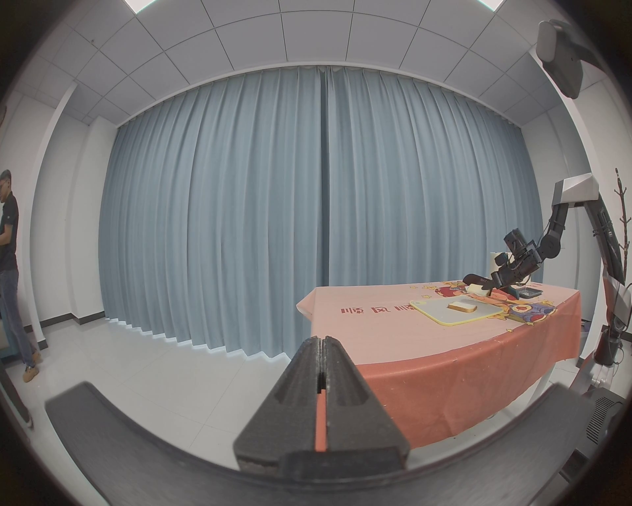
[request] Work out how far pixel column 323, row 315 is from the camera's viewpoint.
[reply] About 45.5 centimetres from the camera.
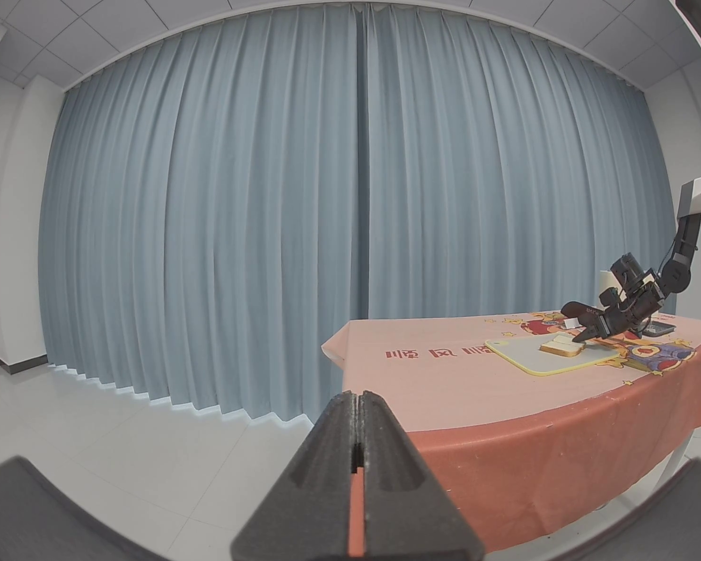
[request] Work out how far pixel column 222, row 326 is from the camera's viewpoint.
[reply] About 132.3 centimetres from the camera.
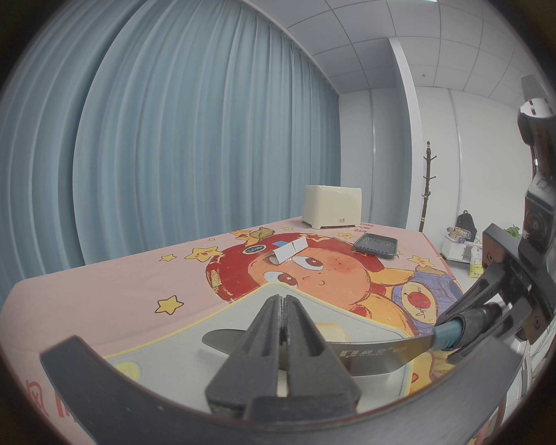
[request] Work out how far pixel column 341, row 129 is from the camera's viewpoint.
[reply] About 248.2 centimetres from the camera.
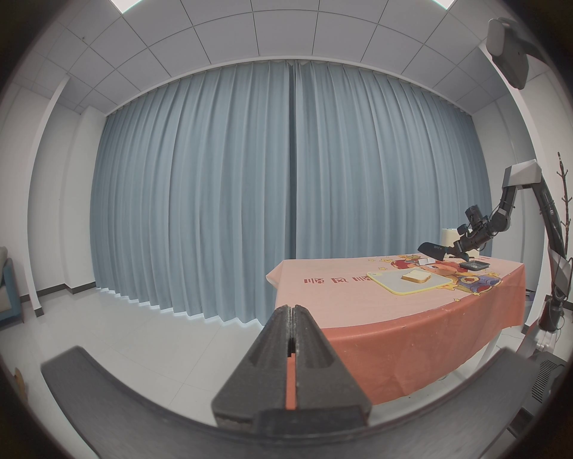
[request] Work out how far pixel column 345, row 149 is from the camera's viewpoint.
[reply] About 126.5 centimetres from the camera.
